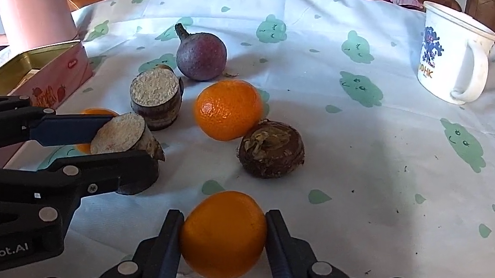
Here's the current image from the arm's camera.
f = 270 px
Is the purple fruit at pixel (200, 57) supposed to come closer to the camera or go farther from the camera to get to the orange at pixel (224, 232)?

closer

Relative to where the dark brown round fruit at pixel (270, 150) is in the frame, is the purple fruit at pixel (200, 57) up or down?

up

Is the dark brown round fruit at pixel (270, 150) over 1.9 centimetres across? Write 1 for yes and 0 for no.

1

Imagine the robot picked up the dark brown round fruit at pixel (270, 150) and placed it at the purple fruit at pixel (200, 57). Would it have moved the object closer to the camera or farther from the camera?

farther

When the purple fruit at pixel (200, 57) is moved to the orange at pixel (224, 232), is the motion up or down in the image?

down

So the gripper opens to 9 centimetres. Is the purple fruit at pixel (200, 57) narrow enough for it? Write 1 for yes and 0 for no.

1

